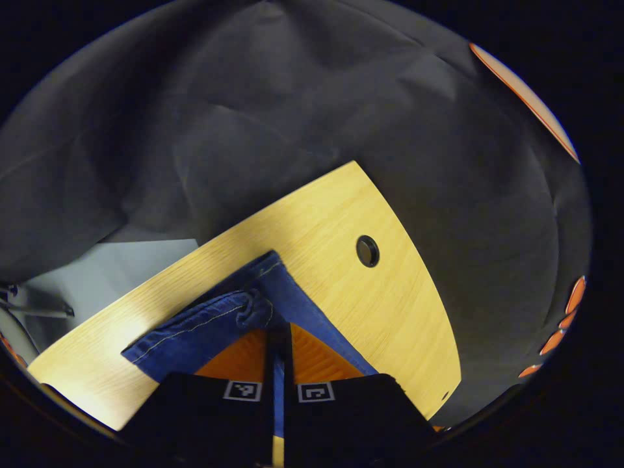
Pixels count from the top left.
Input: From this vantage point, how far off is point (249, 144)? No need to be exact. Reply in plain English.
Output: About 411 mm.
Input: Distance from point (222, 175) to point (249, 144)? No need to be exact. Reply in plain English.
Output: The distance is about 128 mm.
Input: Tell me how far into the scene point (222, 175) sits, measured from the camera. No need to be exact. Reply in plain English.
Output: The camera is 479 mm from point (222, 175).
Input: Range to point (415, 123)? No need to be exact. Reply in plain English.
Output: That's 282 mm.
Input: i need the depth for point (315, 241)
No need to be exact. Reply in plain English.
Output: 276 mm from the camera.
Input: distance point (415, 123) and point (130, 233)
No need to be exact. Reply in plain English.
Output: About 992 mm.
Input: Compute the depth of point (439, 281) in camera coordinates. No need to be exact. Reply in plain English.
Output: That's 434 mm.
